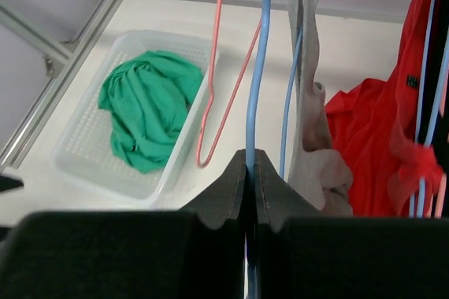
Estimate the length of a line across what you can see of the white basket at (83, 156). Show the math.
Actual size ≈ 35.0 cm
Edges: (103, 193), (173, 34)
Size in pixels = √((173 - 103)² + (193 - 34)²) = 174 px
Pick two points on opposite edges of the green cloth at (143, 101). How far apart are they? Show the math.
Actual size ≈ 24.6 cm
Edges: (119, 157), (165, 51)
Size in pixels = √((165 - 119)² + (157 - 51)²) = 116 px
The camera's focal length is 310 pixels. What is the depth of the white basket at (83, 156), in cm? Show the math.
Distance from the camera = focal length × actual size / size in pixels = 310 × 35.0 / 174 = 62.4 cm
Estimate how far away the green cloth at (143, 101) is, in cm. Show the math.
Distance from the camera = focal length × actual size / size in pixels = 310 × 24.6 / 116 = 65.7 cm
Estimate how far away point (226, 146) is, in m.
0.638
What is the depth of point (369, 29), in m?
0.679
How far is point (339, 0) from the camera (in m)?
0.704
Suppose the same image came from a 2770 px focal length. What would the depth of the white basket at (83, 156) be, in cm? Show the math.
Distance from the camera = focal length × actual size / size in pixels = 2770 × 35.0 / 174 = 557.2 cm
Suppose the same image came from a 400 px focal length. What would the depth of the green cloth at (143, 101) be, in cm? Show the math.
Distance from the camera = focal length × actual size / size in pixels = 400 × 24.6 / 116 = 84.8 cm
